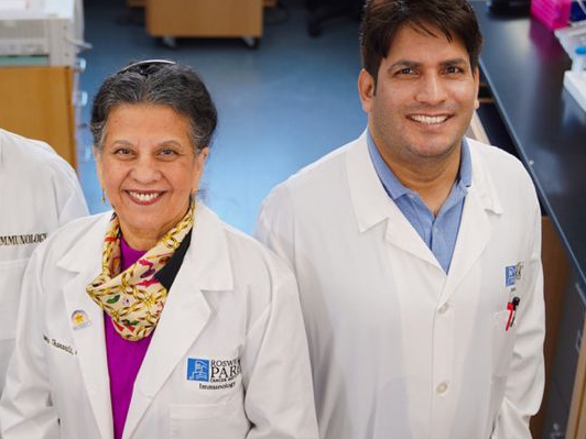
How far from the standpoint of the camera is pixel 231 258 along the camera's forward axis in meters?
1.85

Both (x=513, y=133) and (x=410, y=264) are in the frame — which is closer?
(x=410, y=264)

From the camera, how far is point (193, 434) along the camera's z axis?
1817 millimetres

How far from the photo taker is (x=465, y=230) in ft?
6.66

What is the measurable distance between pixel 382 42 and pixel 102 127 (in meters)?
0.50

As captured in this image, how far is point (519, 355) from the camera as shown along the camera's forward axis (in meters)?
2.16

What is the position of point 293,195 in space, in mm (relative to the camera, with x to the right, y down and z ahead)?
(0, -42, 2068)

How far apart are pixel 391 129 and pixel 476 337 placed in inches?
15.0

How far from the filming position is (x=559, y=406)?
10.4 feet

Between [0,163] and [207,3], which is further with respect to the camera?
[207,3]

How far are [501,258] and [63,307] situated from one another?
746 millimetres

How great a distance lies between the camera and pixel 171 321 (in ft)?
5.91

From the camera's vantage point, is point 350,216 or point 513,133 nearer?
point 350,216

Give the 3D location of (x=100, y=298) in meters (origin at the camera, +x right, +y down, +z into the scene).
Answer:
(-0.30, 0.12, 1.80)

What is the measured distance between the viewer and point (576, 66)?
3659 mm

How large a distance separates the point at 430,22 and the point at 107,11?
495 centimetres

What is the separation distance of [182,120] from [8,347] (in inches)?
24.7

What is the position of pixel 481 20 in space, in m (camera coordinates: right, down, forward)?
(0.64, -0.68, 4.16)

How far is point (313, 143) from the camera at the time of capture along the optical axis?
5.25 meters

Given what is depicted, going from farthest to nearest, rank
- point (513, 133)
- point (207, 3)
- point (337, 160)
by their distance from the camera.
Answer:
1. point (207, 3)
2. point (513, 133)
3. point (337, 160)

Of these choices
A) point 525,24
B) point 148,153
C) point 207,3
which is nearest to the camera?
point 148,153

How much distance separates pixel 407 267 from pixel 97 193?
3.02m

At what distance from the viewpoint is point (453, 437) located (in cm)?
207
